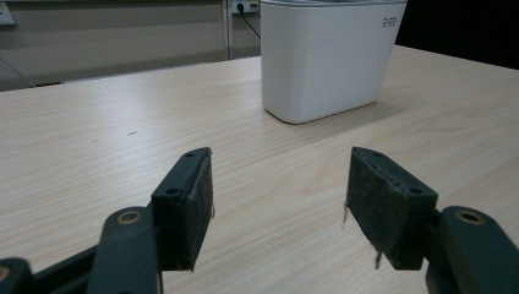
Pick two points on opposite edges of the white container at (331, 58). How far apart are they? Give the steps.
True size ~ 14.3 cm
Edges: (261, 61), (388, 61)
Apparent size = 388 - 261 = 127 px
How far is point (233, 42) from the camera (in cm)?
161.2
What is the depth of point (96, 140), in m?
0.246
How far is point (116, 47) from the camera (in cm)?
128.7
